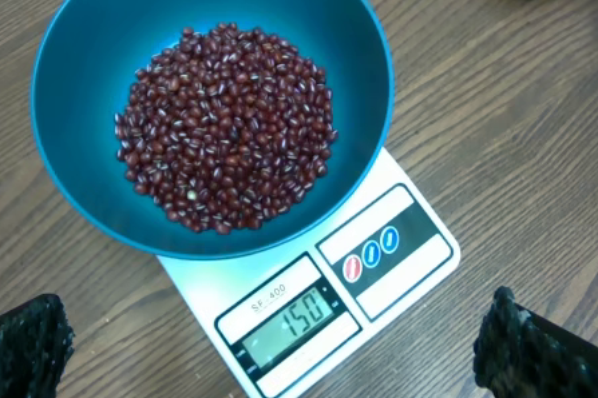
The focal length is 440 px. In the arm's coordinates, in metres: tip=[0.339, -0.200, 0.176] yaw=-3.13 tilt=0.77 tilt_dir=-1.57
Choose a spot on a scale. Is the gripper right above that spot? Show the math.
Scale: pixel (293, 303)
Spot straight below the gripper: (277, 312)
Gap right in the picture: about 0.009 m
Gap up in the picture: about 0.005 m
Picture right, in the arm's axes = (cos(yaw), sin(yaw)) = (cos(-3.13), sin(-3.13)) = (-1.000, -0.012)
Picture up, in the arm's axes = (-sin(yaw), cos(yaw)) = (0.012, -1.000)
Move = gap right * picture right + gap up * picture up = 0.009 * (-1.000, -0.012) + 0.005 * (0.012, -1.000) = (-0.009, -0.005) m
Goal = tip + move = (0.339, -0.200) + (-0.009, -0.005) = (0.330, -0.205) m
Length of the move = sqrt((-0.009)^2 + (-0.005)^2) = 0.010 m
Lined up (within 0.02 m)? 0.010 < 0.02, so yes
